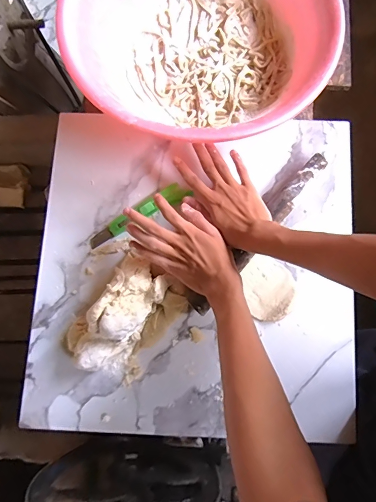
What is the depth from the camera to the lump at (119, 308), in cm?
53.1
